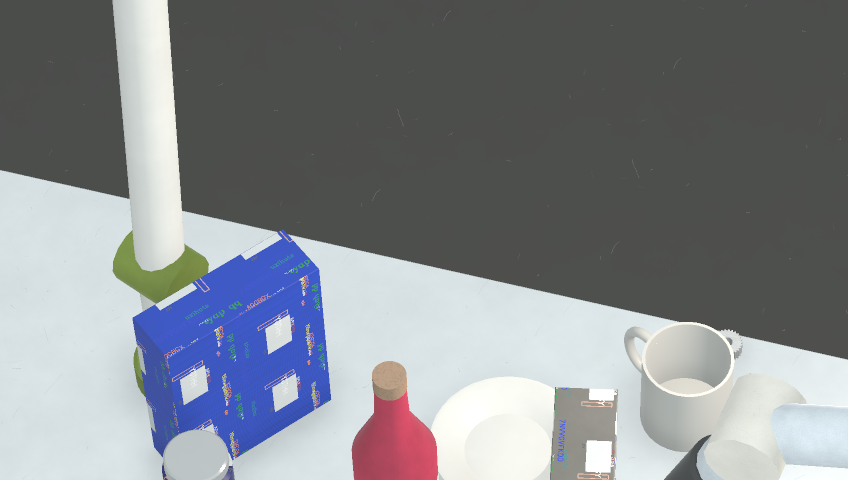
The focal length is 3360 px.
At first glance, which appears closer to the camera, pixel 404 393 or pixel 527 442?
pixel 404 393

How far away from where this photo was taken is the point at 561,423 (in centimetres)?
289.7

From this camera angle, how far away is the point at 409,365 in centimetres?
327.5

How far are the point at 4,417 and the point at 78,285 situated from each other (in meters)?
0.169

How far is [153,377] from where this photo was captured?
3.100 metres

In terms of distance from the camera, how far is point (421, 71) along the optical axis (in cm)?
448.1

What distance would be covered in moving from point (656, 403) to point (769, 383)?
0.645m

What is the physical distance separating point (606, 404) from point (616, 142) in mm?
1516

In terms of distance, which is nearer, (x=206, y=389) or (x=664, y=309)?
(x=206, y=389)

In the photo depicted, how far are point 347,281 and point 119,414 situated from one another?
10.55 inches

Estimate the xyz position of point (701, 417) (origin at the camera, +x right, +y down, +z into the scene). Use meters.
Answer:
(0.261, 0.167, 3.159)

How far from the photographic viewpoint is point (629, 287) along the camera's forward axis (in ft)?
13.952

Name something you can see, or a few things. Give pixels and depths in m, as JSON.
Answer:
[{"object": "box", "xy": [237, 349], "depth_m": 3.090}, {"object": "mug", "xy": [681, 381], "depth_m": 3.248}]

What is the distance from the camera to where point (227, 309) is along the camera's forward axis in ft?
10.037

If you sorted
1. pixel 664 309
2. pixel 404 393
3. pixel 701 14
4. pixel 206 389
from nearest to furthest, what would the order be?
1. pixel 404 393
2. pixel 206 389
3. pixel 664 309
4. pixel 701 14

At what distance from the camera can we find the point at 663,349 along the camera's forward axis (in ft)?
10.508

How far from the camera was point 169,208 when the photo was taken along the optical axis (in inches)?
119.83

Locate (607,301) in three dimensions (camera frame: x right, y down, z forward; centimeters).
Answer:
(23.1, 7.8, 424.0)
